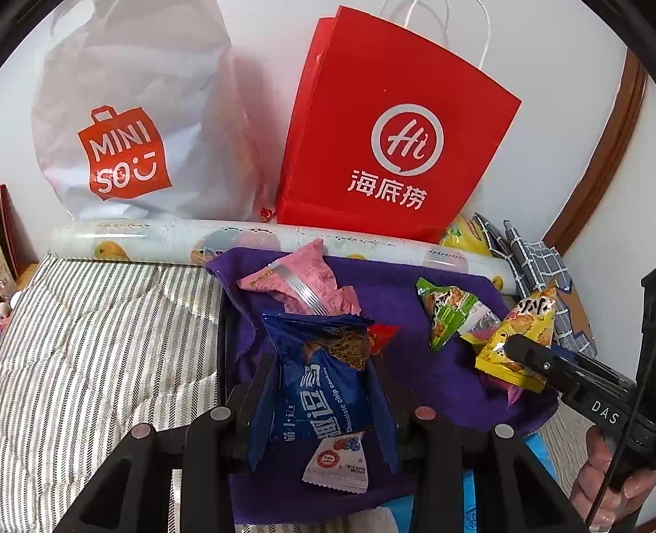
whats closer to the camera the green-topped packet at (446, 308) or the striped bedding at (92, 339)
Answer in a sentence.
Of the green-topped packet at (446, 308) and the striped bedding at (92, 339), the camera is closer to the striped bedding.
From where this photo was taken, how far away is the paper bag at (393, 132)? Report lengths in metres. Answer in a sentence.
The paper bag at (393, 132) is at a depth of 0.254 metres.
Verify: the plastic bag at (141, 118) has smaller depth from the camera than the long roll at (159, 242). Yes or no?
Yes.
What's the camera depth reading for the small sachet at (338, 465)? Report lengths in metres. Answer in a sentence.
The small sachet at (338, 465) has a depth from the camera of 0.131 metres.
